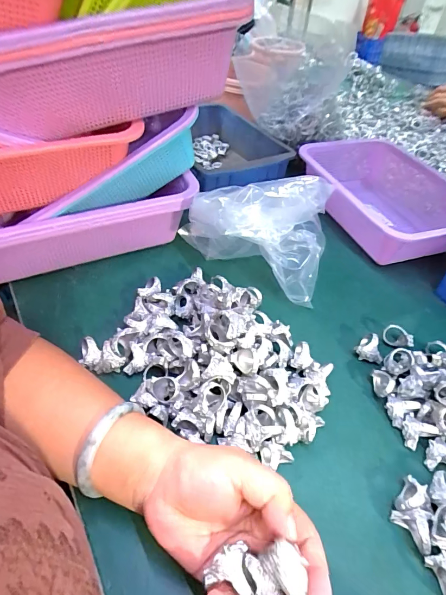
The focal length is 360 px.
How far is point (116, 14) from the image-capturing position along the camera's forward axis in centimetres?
28.0

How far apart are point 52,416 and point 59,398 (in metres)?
0.013

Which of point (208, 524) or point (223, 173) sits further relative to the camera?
point (223, 173)

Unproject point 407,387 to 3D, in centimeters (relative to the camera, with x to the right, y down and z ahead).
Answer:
(18.1, 8.8, 35.5)

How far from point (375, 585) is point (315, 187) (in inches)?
15.19

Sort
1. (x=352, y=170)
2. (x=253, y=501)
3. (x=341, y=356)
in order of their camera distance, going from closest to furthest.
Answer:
1. (x=253, y=501)
2. (x=341, y=356)
3. (x=352, y=170)

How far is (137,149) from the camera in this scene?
38.0cm

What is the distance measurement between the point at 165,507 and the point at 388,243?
1.366ft

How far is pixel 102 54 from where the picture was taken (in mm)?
295

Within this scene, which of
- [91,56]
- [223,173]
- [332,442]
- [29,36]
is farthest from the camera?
[223,173]

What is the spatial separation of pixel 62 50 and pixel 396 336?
1.402ft

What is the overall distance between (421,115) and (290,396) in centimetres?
88.1

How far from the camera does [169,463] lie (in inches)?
9.15

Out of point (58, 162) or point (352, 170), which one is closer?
point (58, 162)

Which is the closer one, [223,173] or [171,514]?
[171,514]

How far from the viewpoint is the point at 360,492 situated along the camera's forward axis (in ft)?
0.985

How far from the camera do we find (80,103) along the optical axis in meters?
0.327

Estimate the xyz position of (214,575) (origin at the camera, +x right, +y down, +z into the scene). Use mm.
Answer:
(-5, 165, 215)

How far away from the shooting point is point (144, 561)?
260 mm

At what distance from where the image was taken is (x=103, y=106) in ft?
1.117

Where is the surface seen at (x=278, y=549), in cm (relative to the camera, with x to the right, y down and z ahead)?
(3.0, 13.5, 19.4)

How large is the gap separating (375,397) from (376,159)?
47.2 centimetres

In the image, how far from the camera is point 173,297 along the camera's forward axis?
0.421 m
